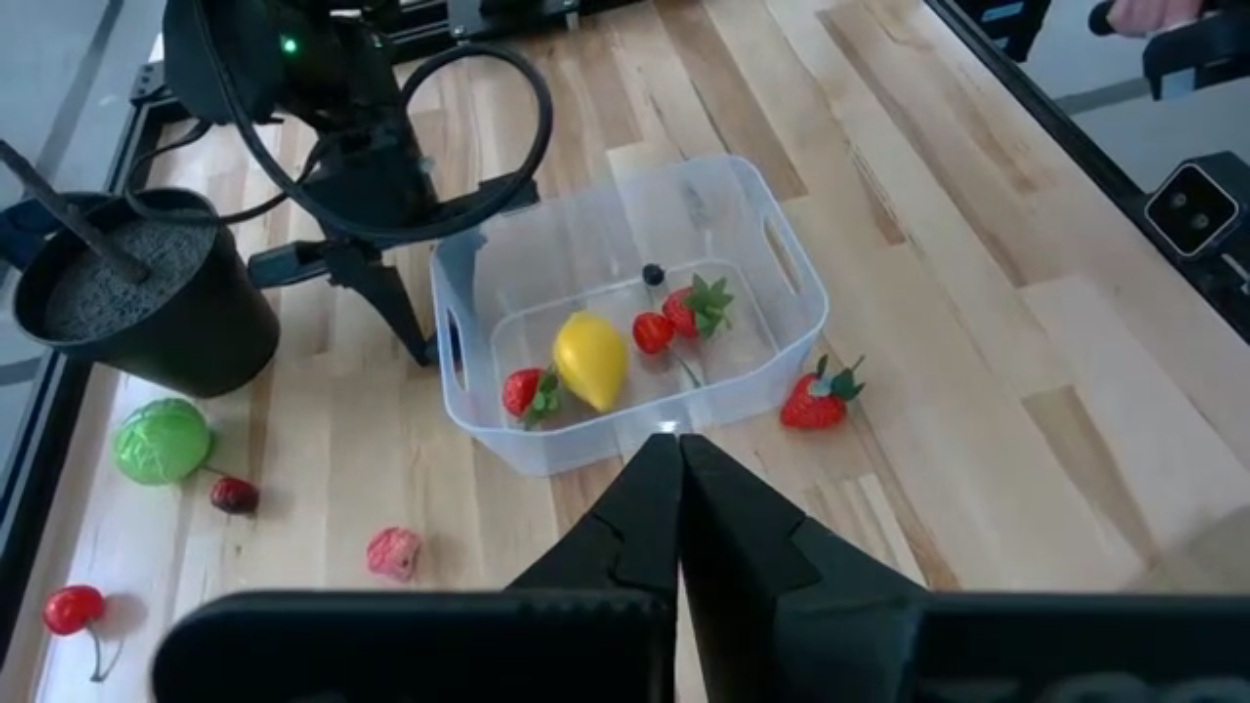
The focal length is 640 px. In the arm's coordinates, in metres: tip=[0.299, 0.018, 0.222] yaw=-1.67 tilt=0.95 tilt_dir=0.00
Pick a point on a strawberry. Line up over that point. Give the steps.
Strawberry: at (821, 397)
Going straight down, the gripper lands at: (724, 666)
Gap right in the picture ≈ 0.064 m
Gap up in the picture ≈ 0.132 m
Picture right, in the arm's axes = (cos(yaw), sin(yaw)) = (cos(-1.67), sin(-1.67)) = (-0.099, -0.995)
Picture up, in the arm's axes = (-sin(yaw), cos(yaw)) = (0.995, -0.099)
Move = gap right × picture right + gap up × picture up = 0.064 × (-0.099, -0.995) + 0.132 × (0.995, -0.099) = (0.125, -0.077) m
Goal = tip + move = (0.299, 0.018) + (0.125, -0.077) = (0.424, -0.059) m
Length of the move = √(0.125² + (-0.077)²) = 0.147 m
Lined up before the move (within 0.02 m)? 0.147 ≥ 0.02, so no
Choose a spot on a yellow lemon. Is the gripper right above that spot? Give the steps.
Yellow lemon: at (592, 362)
Going straight down, the gripper lands at: (724, 666)
Gap right in the picture ≈ -0.060 m
Gap up in the picture ≈ 0.153 m
Picture right, in the arm's axes = (cos(yaw), sin(yaw)) = (cos(-1.67), sin(-1.67)) = (-0.099, -0.995)
Picture up, in the arm's axes = (-sin(yaw), cos(yaw)) = (0.995, -0.099)
Move = gap right × picture right + gap up × picture up = -0.060 × (-0.099, -0.995) + 0.153 × (0.995, -0.099) = (0.158, 0.045) m
Goal = tip + move = (0.299, 0.018) + (0.158, 0.045) = (0.457, 0.063) m
Length of the move = √(0.158² + 0.045²) = 0.164 m
Lined up (within 0.02 m)? 0.164 ≥ 0.02, so no
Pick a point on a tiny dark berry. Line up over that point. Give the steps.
Tiny dark berry: at (655, 278)
Going straight down, the gripper lands at: (724, 666)
Gap right in the picture ≈ -0.025 m
Gap up in the picture ≈ 0.229 m
Picture right, in the arm's axes = (cos(yaw), sin(yaw)) = (cos(-1.67), sin(-1.67)) = (-0.099, -0.995)
Picture up, in the arm's axes = (-sin(yaw), cos(yaw)) = (0.995, -0.099)
Move = gap right × picture right + gap up × picture up = -0.025 × (-0.099, -0.995) + 0.229 × (0.995, -0.099) = (0.230, 0.002) m
Goal = tip + move = (0.299, 0.018) + (0.230, 0.002) = (0.529, 0.020) m
Length of the move = √(0.230² + 0.002²) = 0.230 m
Lined up before the move (within 0.02 m)? 0.230 ≥ 0.02, so no
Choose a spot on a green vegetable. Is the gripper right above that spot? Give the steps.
Green vegetable: at (159, 440)
Going straight down, the gripper lands at: (724, 666)
Gap right in the picture ≈ -0.316 m
Gap up in the picture ≈ 0.120 m
Picture right, in the arm's axes = (cos(yaw), sin(yaw)) = (cos(-1.67), sin(-1.67)) = (-0.099, -0.995)
Picture up, in the arm's axes = (-sin(yaw), cos(yaw)) = (0.995, -0.099)
Move = gap right × picture right + gap up × picture up = -0.316 × (-0.099, -0.995) + 0.120 × (0.995, -0.099) = (0.151, 0.303) m
Goal = tip + move = (0.299, 0.018) + (0.151, 0.303) = (0.450, 0.321) m
Length of the move = √(0.151² + 0.303²) = 0.339 m
Lined up (within 0.02 m)? 0.339 ≥ 0.02, so no
